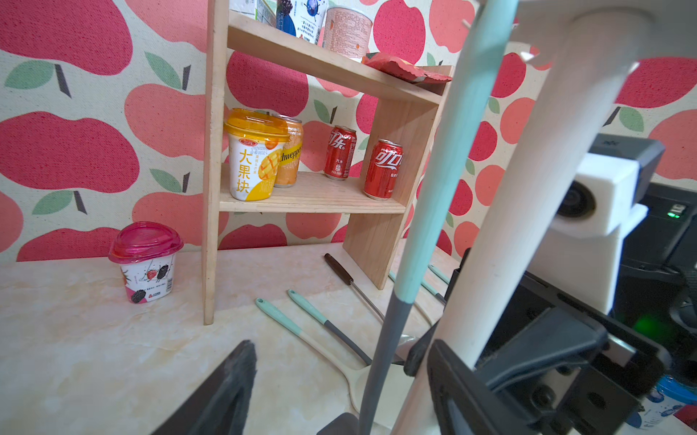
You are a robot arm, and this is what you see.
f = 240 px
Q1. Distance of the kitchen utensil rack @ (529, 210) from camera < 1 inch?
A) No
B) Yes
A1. A) No

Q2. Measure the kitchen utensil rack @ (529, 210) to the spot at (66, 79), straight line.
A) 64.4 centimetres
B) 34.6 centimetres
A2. A) 64.4 centimetres

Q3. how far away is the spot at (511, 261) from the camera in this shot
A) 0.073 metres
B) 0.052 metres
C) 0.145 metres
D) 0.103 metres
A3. A) 0.073 metres

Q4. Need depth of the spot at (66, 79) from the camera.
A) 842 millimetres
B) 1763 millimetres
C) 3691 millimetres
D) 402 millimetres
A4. D) 402 millimetres

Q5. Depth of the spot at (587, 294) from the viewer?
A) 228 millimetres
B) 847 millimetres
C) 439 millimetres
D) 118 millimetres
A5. D) 118 millimetres

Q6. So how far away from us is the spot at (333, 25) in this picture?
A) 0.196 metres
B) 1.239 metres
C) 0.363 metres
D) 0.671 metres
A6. C) 0.363 metres

